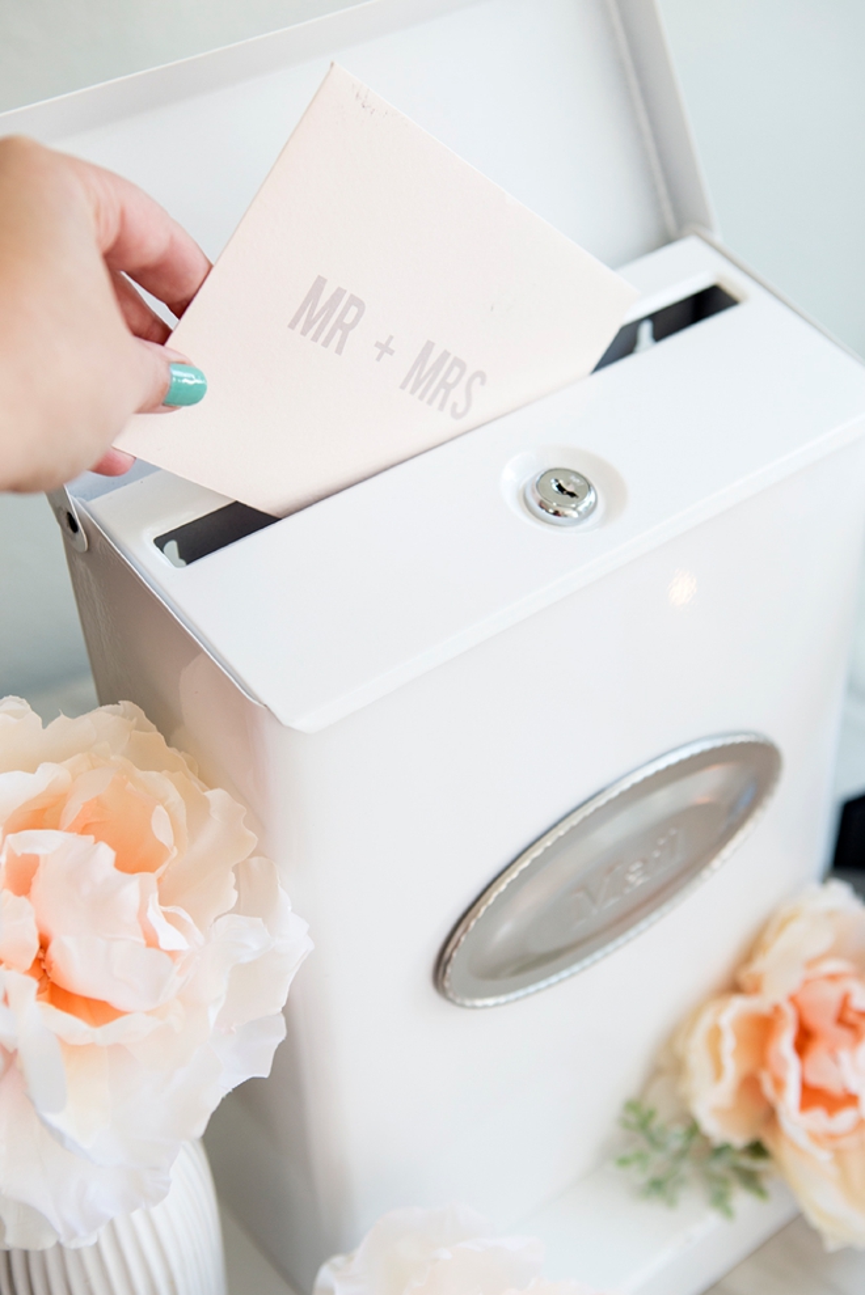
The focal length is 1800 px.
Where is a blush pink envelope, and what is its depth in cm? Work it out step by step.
Location: (372, 313)
Edges: (140, 455), (534, 215)
Size in the image = sqrt((534 - 140)**2 + (455 - 215)**2) = 461 px
True size ~ 13.1 cm
Distance = focal length * true size / size in the image = 1800 * 13.1 / 461 = 51.1 cm
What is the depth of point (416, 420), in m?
0.539
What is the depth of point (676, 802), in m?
0.605
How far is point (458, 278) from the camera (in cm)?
51.9
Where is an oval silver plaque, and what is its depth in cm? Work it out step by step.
Location: (608, 870)
Edges: (443, 993), (776, 747)
Size in the image = sqrt((776 - 443)**2 + (993 - 747)**2) = 414 px
True size ~ 13.7 cm
Distance = focal length * true size / size in the image = 1800 * 13.7 / 414 = 59.6 cm
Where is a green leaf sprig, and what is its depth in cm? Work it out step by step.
Location: (688, 1160)
Edges: (621, 1126), (766, 1188)
Size in the image = sqrt((766 - 621)**2 + (1188 - 1126)**2) = 158 px
True size ~ 6.2 cm
Distance = focal length * true size / size in the image = 1800 * 6.2 / 158 = 70.6 cm
